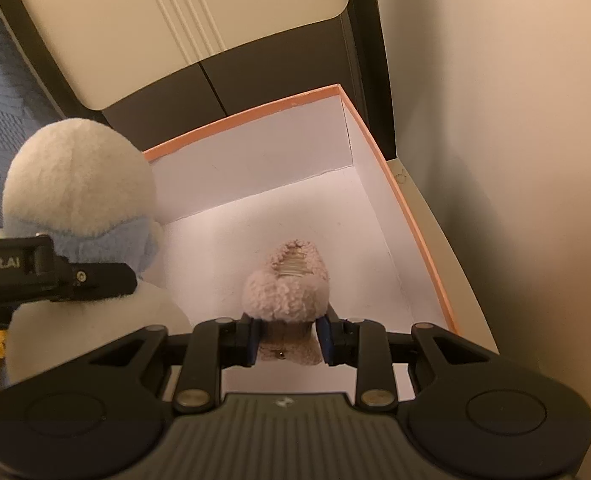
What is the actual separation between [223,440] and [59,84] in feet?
1.19

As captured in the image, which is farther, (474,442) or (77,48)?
(77,48)

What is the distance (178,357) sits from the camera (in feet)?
0.27

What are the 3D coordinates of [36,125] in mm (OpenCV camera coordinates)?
(-286, -131, 242)

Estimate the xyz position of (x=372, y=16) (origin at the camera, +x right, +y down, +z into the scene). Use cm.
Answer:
(8.1, -23.0, 25.6)

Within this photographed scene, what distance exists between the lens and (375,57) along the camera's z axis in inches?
11.66

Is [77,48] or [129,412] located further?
[77,48]

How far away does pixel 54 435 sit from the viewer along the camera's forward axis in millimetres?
38

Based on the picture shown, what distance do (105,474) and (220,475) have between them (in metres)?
0.02

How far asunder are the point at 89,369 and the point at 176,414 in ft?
0.08

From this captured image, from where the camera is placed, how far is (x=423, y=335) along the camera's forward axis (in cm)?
8.4

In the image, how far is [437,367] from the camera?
65 millimetres

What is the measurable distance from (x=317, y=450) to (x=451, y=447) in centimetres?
2.5

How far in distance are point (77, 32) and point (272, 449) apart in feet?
1.19

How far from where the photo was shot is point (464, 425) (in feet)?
0.15

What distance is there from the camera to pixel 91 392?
0.160ft

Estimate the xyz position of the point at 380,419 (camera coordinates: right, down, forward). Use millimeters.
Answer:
(16, 33, 50)

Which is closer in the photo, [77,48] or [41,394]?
[41,394]

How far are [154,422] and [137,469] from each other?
0.01 metres

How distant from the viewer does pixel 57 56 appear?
0.21 m

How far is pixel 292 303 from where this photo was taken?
11.1 centimetres
